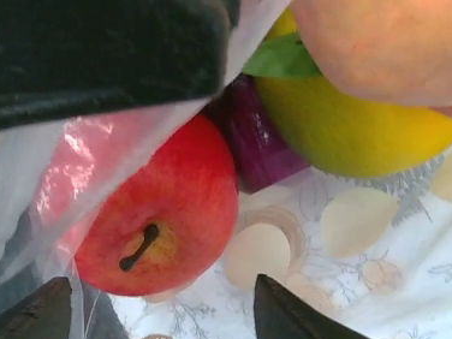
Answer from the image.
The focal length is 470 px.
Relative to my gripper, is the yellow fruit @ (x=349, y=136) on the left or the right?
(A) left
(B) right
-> (B)
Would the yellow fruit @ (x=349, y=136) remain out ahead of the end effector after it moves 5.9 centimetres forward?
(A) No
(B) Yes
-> (A)
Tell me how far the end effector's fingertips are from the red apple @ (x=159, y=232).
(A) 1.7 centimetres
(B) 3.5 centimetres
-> (B)
